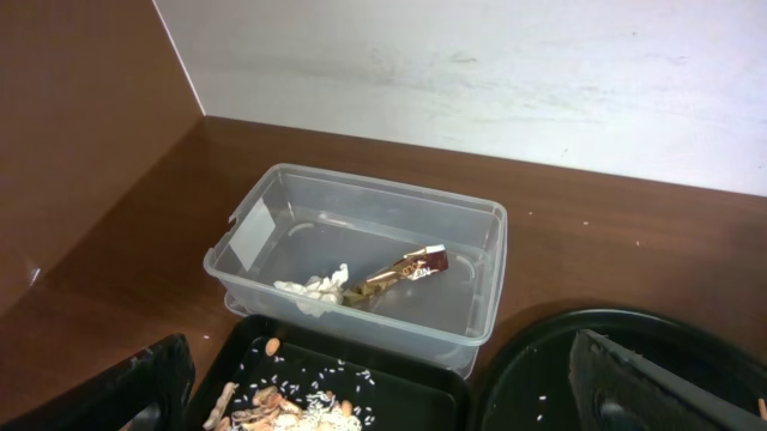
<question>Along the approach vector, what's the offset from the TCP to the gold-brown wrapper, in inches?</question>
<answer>13.8</answer>
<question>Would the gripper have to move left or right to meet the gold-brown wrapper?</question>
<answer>right</answer>
